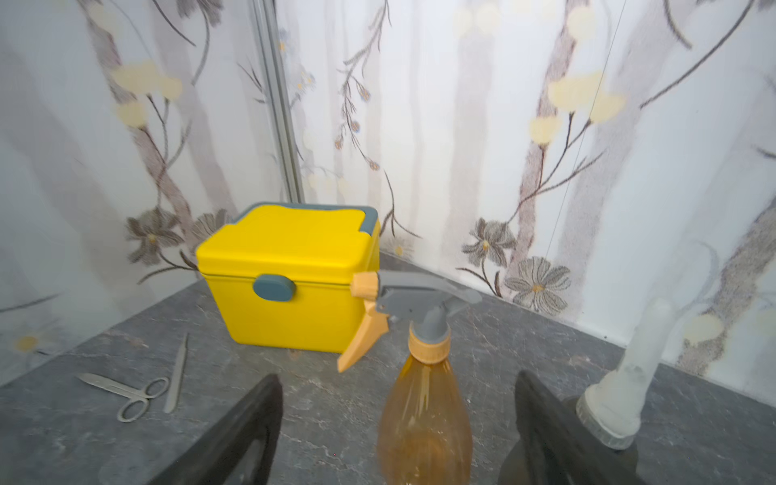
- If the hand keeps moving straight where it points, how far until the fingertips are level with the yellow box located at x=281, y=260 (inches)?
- 8.4 in
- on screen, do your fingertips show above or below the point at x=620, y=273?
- below
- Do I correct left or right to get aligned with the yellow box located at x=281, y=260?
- left
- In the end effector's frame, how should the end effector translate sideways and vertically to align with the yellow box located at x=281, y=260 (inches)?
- 5.3 in to the left; 3.1 in down
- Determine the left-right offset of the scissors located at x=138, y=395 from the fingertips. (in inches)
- 12.6 in to the left
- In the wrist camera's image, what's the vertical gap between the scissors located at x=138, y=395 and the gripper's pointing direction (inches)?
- 9.1 in down
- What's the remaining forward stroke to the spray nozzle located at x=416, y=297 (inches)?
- 2.9 in
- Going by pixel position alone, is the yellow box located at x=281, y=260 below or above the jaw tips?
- above
